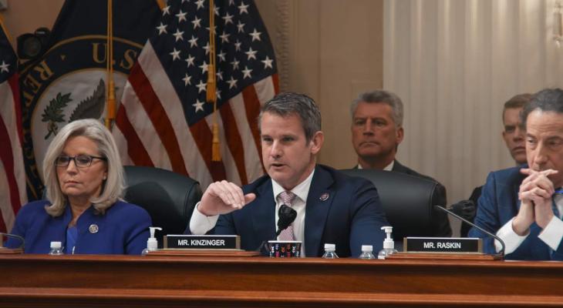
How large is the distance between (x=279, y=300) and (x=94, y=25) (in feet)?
20.7

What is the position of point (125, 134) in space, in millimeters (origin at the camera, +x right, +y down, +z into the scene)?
(-851, -107, 9578)

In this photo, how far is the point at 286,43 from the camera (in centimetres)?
1046

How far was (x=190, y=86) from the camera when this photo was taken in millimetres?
9693

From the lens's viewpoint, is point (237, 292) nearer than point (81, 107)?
Yes

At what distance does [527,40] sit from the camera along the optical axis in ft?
32.5

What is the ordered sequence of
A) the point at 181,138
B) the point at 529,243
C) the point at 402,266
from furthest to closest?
the point at 181,138 → the point at 529,243 → the point at 402,266

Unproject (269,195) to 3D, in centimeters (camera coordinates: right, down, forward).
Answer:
(-4, 15, 652)

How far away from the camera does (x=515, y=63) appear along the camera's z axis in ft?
32.7

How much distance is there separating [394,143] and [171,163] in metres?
1.33

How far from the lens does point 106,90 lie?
10017mm

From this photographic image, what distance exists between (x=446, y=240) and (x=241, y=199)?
1.25 m

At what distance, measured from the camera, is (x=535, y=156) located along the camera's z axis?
6.04 metres

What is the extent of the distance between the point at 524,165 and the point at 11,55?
3.76 meters

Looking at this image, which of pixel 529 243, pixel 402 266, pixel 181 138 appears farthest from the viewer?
pixel 181 138

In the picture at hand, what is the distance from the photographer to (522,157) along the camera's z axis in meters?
8.44

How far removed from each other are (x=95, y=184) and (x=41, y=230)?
277 mm

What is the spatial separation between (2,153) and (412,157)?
239 cm

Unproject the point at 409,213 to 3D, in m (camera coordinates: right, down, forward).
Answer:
(0.48, 0.22, 6.57)

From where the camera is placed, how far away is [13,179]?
30.9 feet

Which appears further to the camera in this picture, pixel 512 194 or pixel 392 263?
pixel 512 194

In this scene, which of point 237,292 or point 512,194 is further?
point 512,194

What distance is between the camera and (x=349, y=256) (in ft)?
21.0
